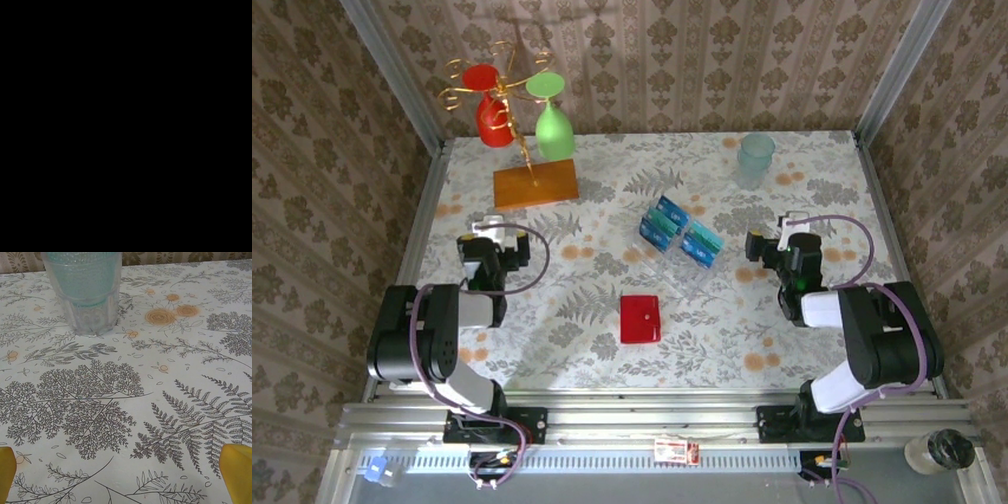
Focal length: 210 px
From the wrist camera, does the pale blue tumbler located at (83, 288) show up left or right of the gripper?

Left

Along the gripper's own up/down axis, how far is the pale blue tumbler located at (83, 288) from the gripper's pointing line? (Unit: inches)

2.6in up

how much further forward from fingertips to the pale blue tumbler located at (83, 288)
(Unit: inches)

6.3in

